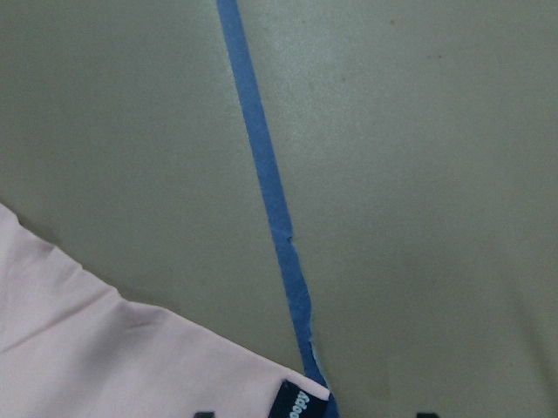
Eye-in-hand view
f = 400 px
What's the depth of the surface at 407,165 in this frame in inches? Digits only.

7.3

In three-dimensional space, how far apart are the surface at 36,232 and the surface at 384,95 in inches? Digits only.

7.0

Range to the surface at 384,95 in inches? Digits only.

7.6

